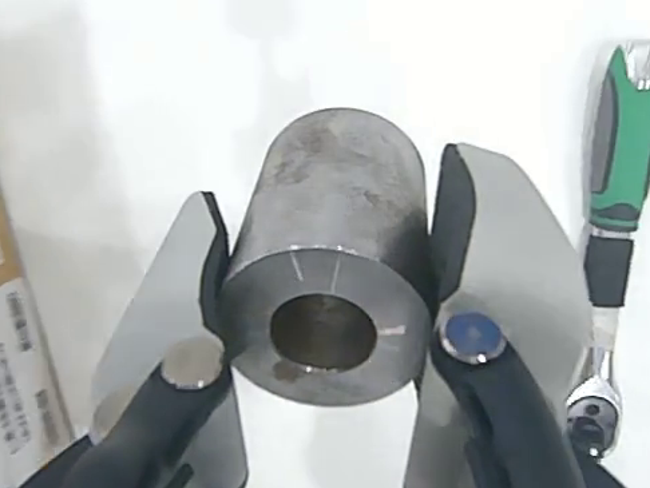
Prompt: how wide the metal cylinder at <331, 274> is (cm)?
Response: 3.1 centimeters.

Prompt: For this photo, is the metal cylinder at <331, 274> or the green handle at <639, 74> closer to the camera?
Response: The metal cylinder.

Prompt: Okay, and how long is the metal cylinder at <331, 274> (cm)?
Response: 5.3 centimeters.

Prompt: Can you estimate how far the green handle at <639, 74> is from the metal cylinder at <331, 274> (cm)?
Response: 23.1 centimeters.

